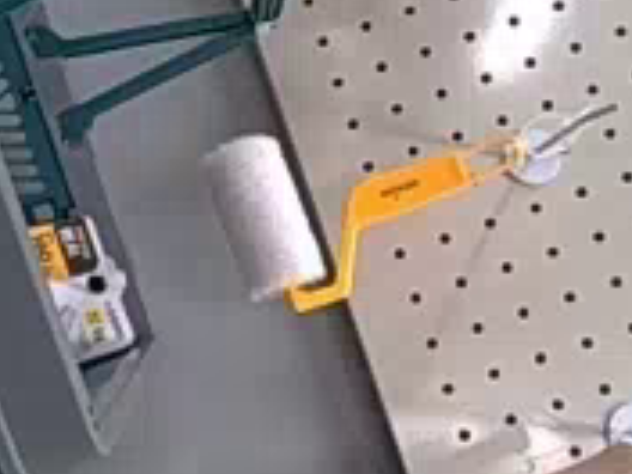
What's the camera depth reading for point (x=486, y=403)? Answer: ~47.9 cm
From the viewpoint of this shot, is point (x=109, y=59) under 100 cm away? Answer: yes
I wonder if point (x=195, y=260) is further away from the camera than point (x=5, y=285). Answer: yes
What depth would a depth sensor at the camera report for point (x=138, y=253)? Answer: ~52.1 cm
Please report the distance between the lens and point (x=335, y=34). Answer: ~51.8 cm
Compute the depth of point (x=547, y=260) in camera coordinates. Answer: ~49.5 cm
